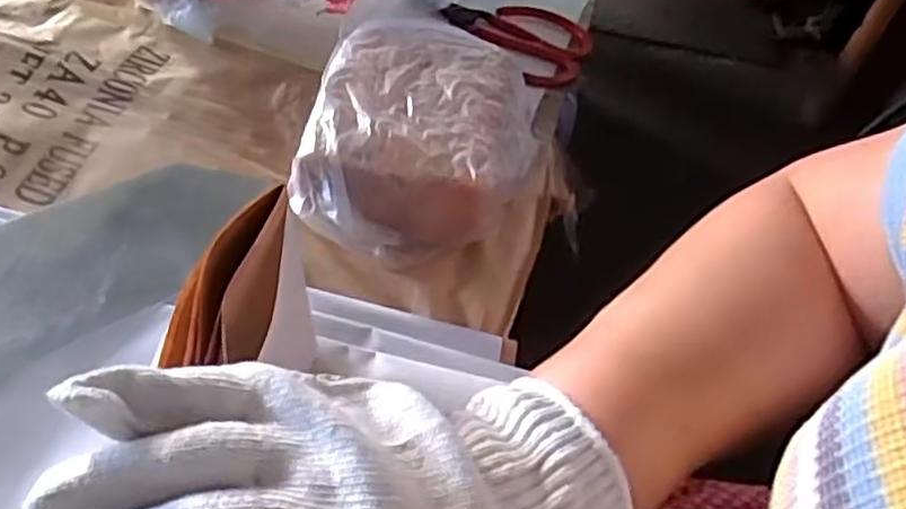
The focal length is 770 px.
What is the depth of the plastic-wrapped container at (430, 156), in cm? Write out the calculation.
Edges: (296, 151), (540, 149)
Physical span ~ 16.2 cm
Span in the image = sqrt((540 - 296)**2 + (151 - 149)**2) = 244 px
Distance from the camera = focal length * physical span / span in the image = 770 * 16.2 / 244 = 51.1 cm
